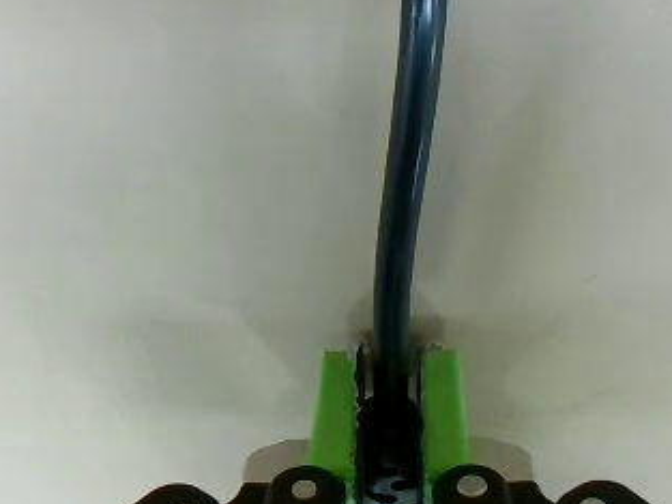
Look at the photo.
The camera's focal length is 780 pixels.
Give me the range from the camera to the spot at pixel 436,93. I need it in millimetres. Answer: 124 millimetres
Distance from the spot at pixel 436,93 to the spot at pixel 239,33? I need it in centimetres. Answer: 4 centimetres
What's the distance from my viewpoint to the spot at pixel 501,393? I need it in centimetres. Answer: 16 centimetres
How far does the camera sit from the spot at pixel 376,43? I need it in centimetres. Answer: 13 centimetres
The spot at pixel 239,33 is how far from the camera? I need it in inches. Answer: 5 inches
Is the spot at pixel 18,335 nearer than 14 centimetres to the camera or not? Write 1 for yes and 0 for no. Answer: 0
